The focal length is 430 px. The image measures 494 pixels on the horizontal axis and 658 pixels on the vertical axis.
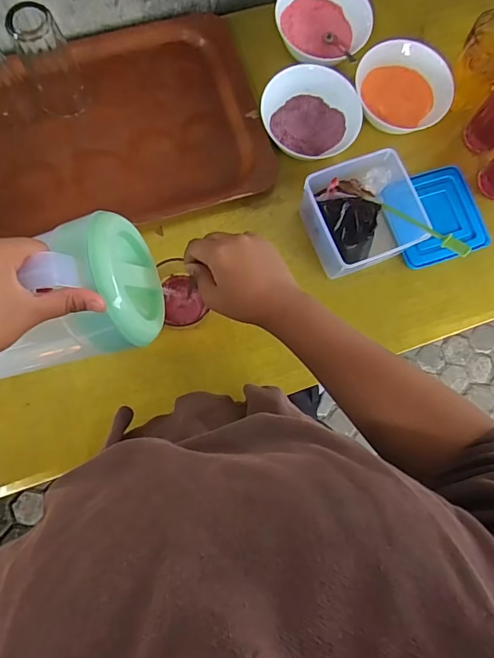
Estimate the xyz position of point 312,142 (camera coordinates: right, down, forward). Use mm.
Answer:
(98, -281, 648)

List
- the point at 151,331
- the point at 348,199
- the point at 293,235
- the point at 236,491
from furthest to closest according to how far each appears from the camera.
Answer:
the point at 293,235 → the point at 348,199 → the point at 151,331 → the point at 236,491

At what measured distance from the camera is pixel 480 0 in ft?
2.166

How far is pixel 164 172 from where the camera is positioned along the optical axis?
64.1 cm

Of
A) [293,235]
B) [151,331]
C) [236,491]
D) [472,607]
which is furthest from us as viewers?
[293,235]

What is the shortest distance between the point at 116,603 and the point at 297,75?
65.3 cm

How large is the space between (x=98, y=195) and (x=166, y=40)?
0.845ft

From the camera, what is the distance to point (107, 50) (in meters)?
0.639

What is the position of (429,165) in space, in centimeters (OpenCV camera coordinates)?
(29.7, -26.5, 70.0)

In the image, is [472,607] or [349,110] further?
[349,110]

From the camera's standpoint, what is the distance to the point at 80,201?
62.3 centimetres

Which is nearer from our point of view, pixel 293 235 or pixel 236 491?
pixel 236 491

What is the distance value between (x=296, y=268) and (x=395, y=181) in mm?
179

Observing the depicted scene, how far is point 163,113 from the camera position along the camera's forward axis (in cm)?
64.6

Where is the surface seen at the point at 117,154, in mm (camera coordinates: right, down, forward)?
(-191, -258, 638)

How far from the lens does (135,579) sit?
0.179 metres

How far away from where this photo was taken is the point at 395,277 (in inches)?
25.05

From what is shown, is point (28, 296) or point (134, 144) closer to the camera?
point (28, 296)

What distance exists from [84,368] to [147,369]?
0.279 feet

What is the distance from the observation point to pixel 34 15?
53.1cm

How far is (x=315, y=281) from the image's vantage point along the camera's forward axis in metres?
0.644

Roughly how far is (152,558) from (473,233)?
25.56 inches

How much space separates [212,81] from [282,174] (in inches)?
6.90
